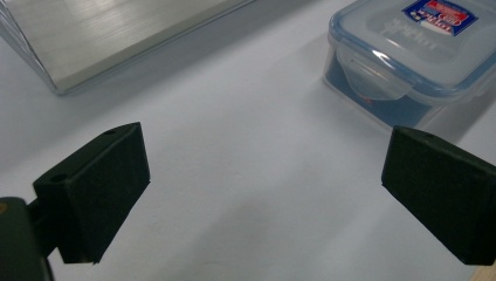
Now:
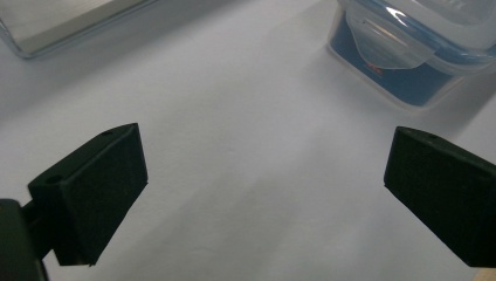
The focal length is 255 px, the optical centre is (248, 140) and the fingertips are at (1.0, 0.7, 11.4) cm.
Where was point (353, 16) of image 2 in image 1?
[343, 56]
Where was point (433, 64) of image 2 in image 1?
[413, 97]
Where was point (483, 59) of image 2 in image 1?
[454, 92]
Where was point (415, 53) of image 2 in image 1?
[396, 87]
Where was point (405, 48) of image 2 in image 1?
[387, 83]
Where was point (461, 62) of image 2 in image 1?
[436, 95]
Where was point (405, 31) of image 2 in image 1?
[386, 68]
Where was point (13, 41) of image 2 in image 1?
[51, 81]
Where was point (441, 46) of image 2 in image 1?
[417, 82]
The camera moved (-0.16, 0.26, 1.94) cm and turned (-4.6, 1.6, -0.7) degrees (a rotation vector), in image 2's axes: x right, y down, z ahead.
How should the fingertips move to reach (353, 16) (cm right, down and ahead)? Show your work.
In image 1: (343, 56)
Lens distortion: small
Without the rotation = (343, 56) rotated by (4.6, -1.6, 0.7) degrees = (339, 35)
Disparity in y = 35 − 16 = 19 px
Pixels from centre = 35 − 140 = -105 px
Depth = (focal length × move down − pixels from centre × move ahead) / disparity = (255 × 0.26 − (-105) × 1.94) / 19 = (66.3 − (-203.7)) / 19 = 270 / 19 = 14.2 cm
Right of the camera ≈ 6.0 cm
Down from the camera ≈ -7.0 cm
From the fingertips = (right, down, depth) − fingertips = (6.0, -7.0, 14.2) − (1.0, 0.7, 11.4) = (5.0, -7.7, 2.8) cm
If I closed now, would that point be between the fingertips? no
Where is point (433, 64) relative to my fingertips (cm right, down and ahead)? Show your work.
In image 1: (413, 97)
Lens distortion: small
Without the rotation = (413, 97) rotated by (4.6, -1.6, 0.7) degrees = (406, 79)
Disparity in x = 406 − 433 = -27 px
Pixels from centre = 406 − 248 = 158 px
Depth = (focal length × move right − pixels from centre × move ahead) / disparity = (255 × (-0.16) − 158 × 1.94) / (-27) = (-40.8 − 306.52) / (-27) = -347.32 / (-27) = 12.9 cm
Right of the camera ≈ 9.5 cm
Down from the camera ≈ -3.9 cm
From the fingertips = (right, down, depth) − fingertips = (9.5, -3.9, 12.9) − (1.0, 0.7, 11.4) = (8.5, -4.6, 1.5) cm
If I closed now, would that point be between the fingertips? no
